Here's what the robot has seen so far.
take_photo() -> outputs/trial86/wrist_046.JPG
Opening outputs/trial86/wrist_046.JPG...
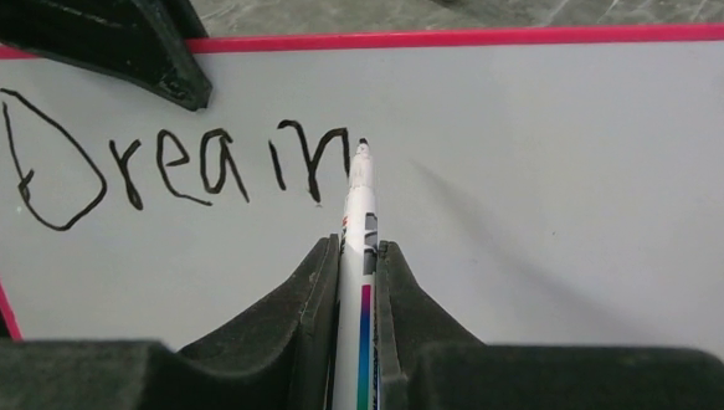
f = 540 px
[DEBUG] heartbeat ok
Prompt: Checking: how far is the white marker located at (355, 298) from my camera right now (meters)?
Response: 0.13

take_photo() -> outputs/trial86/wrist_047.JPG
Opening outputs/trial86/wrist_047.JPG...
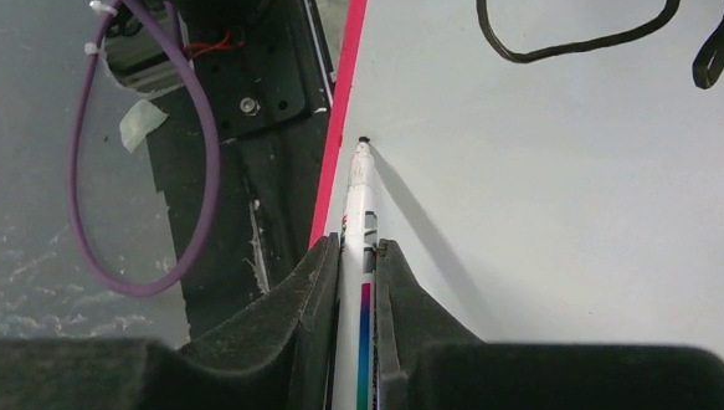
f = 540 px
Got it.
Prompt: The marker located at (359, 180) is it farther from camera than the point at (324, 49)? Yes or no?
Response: no

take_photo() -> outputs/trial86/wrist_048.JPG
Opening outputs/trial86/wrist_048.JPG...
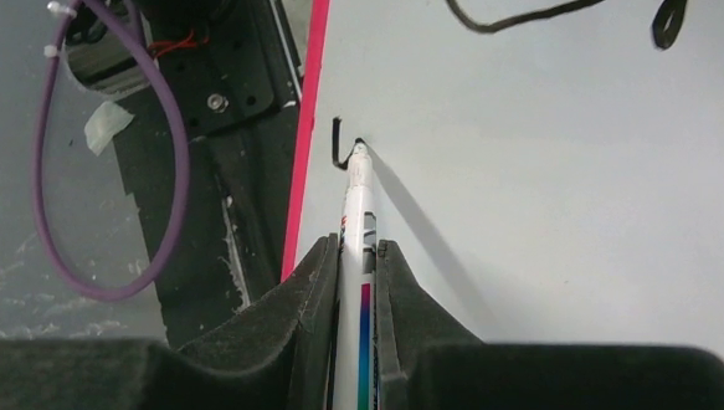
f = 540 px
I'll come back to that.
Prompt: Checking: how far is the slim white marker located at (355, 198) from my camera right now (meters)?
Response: 0.16

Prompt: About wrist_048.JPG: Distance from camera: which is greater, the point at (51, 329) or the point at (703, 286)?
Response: point at (51, 329)

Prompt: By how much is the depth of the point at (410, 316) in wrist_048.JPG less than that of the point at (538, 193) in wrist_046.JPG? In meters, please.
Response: 0.13

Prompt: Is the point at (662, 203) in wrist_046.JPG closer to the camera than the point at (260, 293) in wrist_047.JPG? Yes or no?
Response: yes

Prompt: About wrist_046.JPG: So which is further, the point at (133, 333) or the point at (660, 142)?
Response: point at (133, 333)

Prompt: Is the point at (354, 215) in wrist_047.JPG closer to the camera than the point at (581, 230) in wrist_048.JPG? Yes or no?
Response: yes

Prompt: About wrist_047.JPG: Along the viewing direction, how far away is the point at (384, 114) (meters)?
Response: 0.18

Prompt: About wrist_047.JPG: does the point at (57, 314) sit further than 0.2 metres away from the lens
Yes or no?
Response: yes

